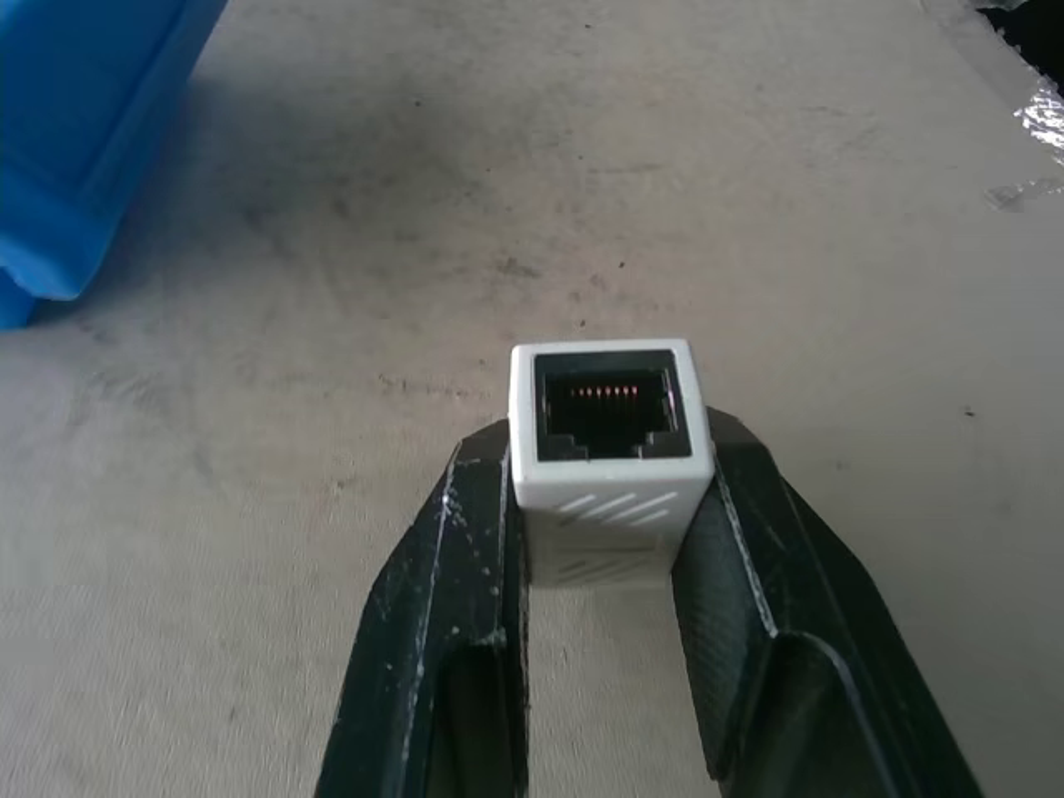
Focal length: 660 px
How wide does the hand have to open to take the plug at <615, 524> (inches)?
About 0.9 in across.

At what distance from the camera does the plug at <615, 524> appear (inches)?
The plug at <615, 524> sits about 3.0 in away.

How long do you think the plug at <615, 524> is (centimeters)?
Maybe 3.2 cm.

